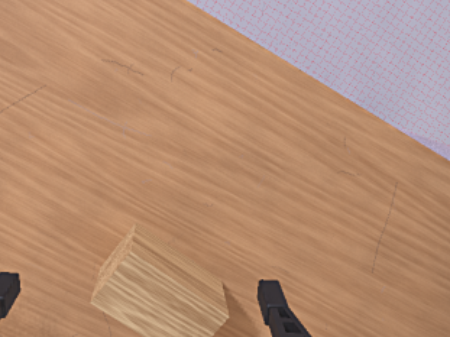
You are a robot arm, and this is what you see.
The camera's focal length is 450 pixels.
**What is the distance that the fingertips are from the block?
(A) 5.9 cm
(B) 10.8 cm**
(B)

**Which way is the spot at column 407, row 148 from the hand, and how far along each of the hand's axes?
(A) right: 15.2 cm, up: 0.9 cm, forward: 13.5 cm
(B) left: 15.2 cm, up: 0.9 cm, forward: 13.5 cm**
(A)

